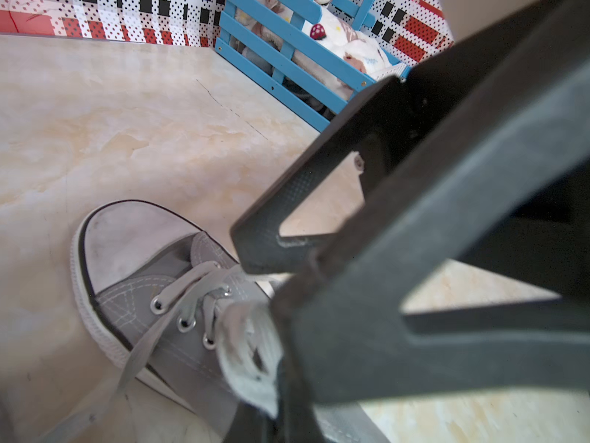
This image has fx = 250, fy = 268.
1. A curtain drawn sideways across the camera's view hides the shoe at <152, 303> sooner than the crib at <281, 54>. Was it drawn from the left or right?
[A] left
[B] right
A
2. Does the crib at <281, 54> sit sideways between the shoe at <152, 303> and the image's left edge?
[A] yes
[B] no
B
3. By the rule that equal-sized things look smaller with distance, which of two equal-sized objects at these positions would seem smallest, the shoe at <152, 303> or the crib at <281, 54>?
[A] the shoe
[B] the crib
B
4. Starting at the camera, which would the arm touch after the longer straight move, the shoe at <152, 303> or the crib at <281, 54>?
[A] the shoe
[B] the crib
B
5. Turn the image a quarter turn anticlockwise: which of the shoe at <152, 303> or the crib at <281, 54> is then nearer the left-hand edge?
[A] the shoe
[B] the crib
B
